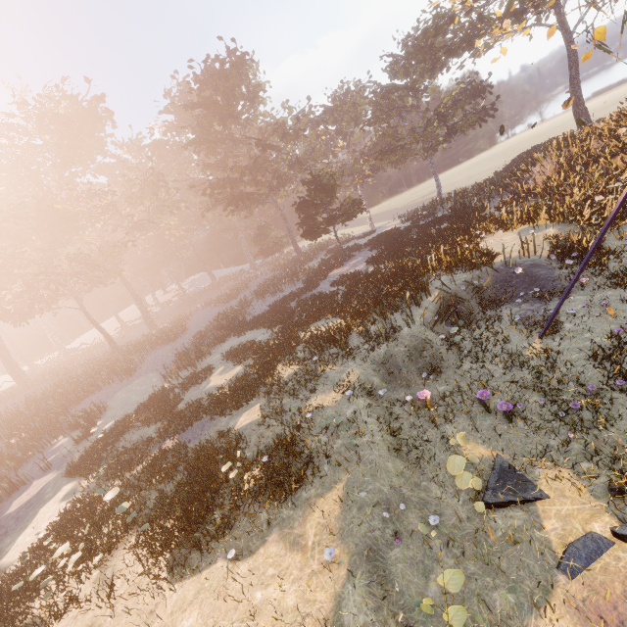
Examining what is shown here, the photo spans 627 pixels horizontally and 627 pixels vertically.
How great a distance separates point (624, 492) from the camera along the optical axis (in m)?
5.94

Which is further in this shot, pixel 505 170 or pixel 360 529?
pixel 505 170

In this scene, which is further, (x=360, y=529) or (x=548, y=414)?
(x=548, y=414)

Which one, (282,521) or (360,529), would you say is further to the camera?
(282,521)

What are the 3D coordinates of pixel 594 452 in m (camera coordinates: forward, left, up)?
(6.87, -6.15, -3.04)

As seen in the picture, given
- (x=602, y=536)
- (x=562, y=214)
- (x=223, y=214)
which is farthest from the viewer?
(x=223, y=214)

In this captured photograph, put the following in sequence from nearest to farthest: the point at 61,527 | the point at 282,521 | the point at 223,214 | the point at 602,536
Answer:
the point at 602,536 < the point at 282,521 < the point at 61,527 < the point at 223,214

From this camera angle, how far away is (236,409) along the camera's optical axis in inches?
568

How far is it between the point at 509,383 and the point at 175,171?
62077mm

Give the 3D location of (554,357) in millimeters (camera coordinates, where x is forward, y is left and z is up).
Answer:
(9758, -7486, -1357)

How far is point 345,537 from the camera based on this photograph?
6695mm

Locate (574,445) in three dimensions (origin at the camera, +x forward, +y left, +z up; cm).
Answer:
(718, -598, -302)

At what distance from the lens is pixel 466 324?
43.4 feet

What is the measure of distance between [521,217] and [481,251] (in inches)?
163

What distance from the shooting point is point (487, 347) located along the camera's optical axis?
1151cm

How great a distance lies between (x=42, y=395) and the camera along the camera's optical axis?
3241 cm

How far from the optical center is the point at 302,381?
13.2m

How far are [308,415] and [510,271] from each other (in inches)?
435

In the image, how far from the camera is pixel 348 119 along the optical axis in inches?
1810

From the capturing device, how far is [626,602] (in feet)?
15.8

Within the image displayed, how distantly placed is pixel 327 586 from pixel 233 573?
2.44m

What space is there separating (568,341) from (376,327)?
7.20 m

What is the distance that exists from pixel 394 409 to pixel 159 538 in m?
8.21
